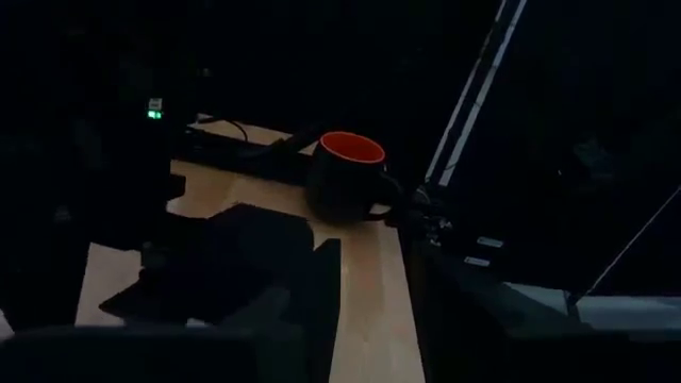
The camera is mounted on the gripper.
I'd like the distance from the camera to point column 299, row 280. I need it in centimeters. 7.5 cm
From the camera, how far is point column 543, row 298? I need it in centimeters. 156.3 cm
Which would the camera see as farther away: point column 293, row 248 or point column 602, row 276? point column 602, row 276
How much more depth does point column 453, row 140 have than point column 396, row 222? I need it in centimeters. 65.1 cm
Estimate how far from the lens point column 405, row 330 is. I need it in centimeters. 36.2 cm
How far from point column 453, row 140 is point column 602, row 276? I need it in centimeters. 104.3 cm
